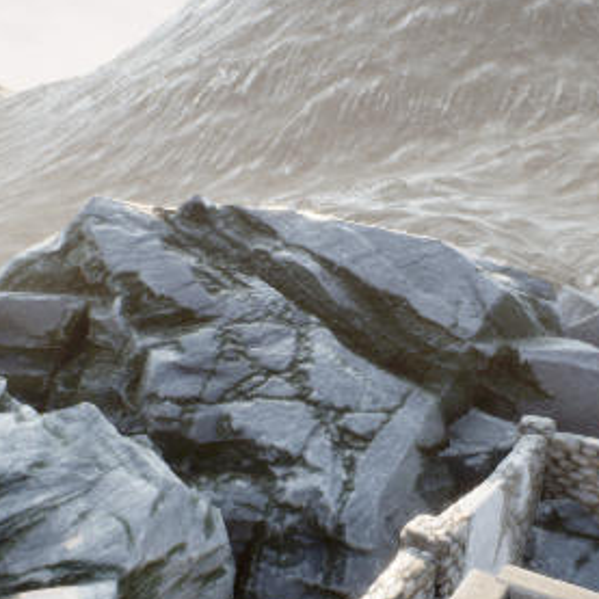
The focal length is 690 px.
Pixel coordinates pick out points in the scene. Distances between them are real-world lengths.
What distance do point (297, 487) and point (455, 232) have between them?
32.9 m

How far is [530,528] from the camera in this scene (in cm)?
1420

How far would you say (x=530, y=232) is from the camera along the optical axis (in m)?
49.1

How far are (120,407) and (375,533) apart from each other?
21.9ft

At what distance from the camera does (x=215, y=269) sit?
17750 mm

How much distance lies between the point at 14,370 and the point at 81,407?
5.25 metres

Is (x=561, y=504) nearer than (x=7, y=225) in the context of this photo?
Yes

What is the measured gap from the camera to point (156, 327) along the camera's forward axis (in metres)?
16.7

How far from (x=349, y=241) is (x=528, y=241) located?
30957 mm

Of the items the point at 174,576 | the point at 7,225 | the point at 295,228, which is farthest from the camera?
the point at 7,225

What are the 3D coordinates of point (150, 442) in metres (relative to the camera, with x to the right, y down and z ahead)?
(-2.96, 2.88, 14.40)

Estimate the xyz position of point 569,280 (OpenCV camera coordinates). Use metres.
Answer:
(15.94, -1.14, 39.39)

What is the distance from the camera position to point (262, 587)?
42.3 feet

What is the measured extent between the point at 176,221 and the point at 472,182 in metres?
48.6

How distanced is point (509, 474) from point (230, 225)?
10.5 meters

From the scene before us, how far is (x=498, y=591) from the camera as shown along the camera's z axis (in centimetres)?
310

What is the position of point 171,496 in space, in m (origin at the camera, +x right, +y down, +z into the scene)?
(-2.02, 3.18, 11.49)

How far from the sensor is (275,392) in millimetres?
14740

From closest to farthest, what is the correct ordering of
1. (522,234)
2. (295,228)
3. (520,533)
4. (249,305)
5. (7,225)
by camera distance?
(520,533)
(249,305)
(295,228)
(522,234)
(7,225)

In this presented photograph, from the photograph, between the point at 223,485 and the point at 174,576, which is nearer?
the point at 174,576

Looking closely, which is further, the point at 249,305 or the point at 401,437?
the point at 249,305

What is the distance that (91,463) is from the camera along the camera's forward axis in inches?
472

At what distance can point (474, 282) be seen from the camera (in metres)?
18.8
